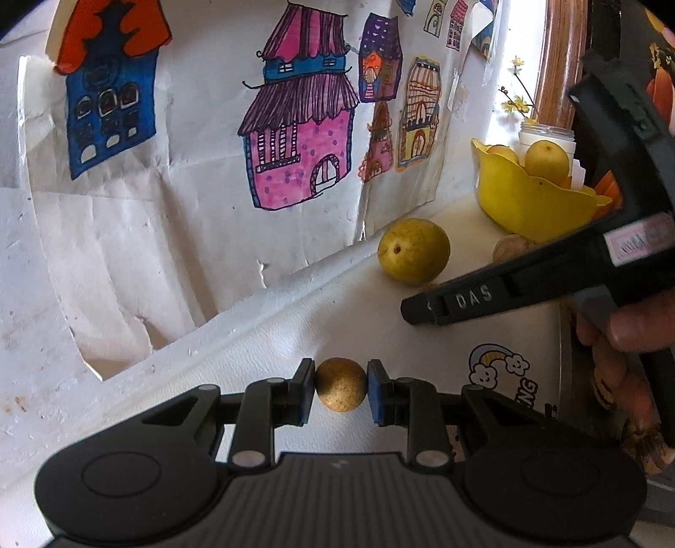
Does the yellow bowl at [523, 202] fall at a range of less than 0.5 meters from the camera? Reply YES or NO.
YES
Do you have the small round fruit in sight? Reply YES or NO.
YES
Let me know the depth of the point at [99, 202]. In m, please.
0.086 meters
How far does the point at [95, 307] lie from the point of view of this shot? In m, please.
0.089 meters
